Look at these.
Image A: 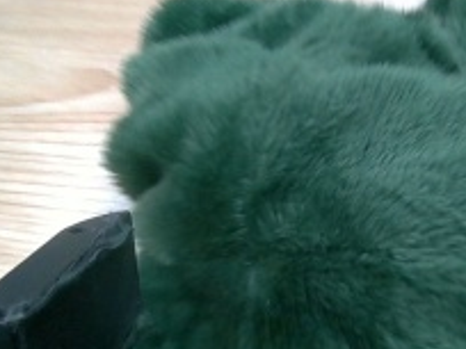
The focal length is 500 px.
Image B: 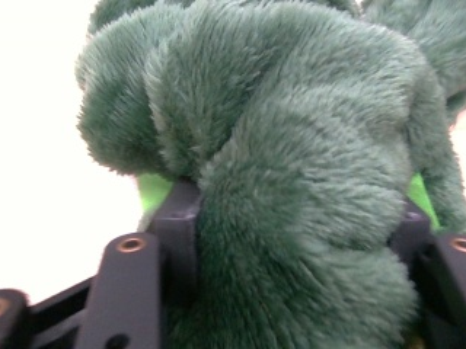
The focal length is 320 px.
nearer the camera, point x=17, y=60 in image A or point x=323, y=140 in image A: point x=323, y=140 in image A
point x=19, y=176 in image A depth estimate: 172 mm
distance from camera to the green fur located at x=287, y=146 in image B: 68 mm
